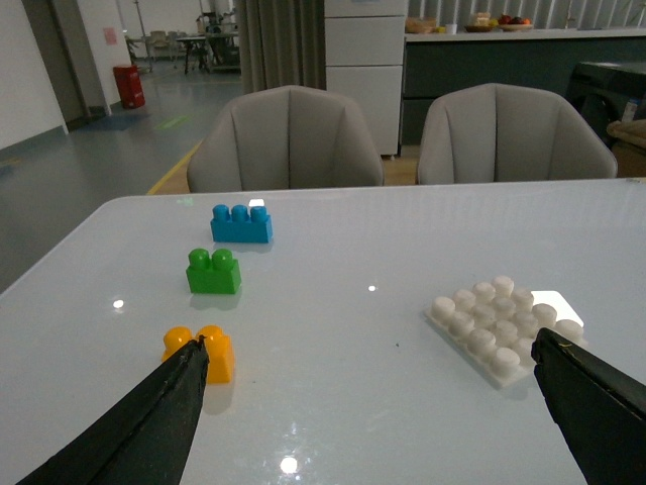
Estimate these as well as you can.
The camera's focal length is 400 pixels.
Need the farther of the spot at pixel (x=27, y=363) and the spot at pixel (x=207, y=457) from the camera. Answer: Between the spot at pixel (x=27, y=363) and the spot at pixel (x=207, y=457), the object deeper in the scene is the spot at pixel (x=27, y=363).
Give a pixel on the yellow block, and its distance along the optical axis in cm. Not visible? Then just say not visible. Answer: (x=220, y=362), 40.2 centimetres
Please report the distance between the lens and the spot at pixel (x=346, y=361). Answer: The picture puts the spot at pixel (x=346, y=361) at a depth of 44.2 centimetres.
